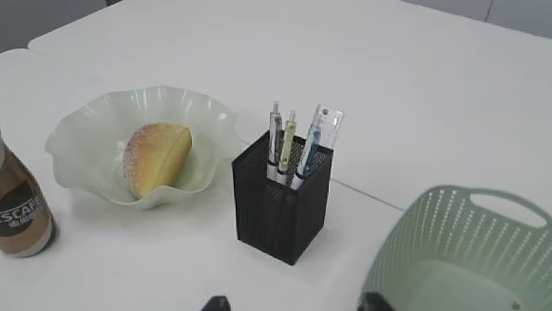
The width across the bread works out to 63 mm.
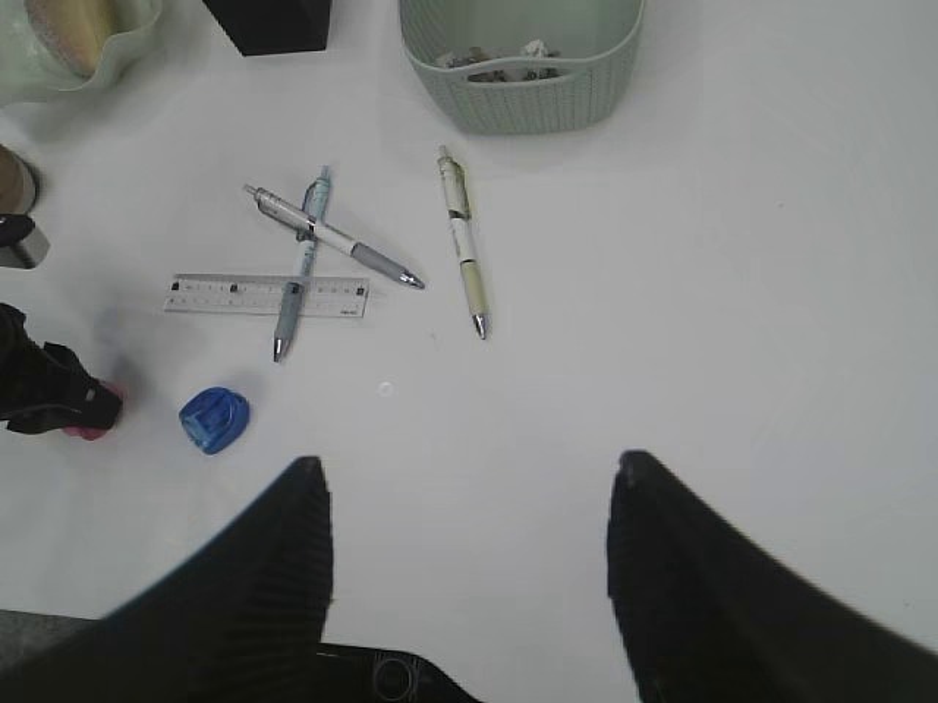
The width across the blue sharpener works out to 42 mm.
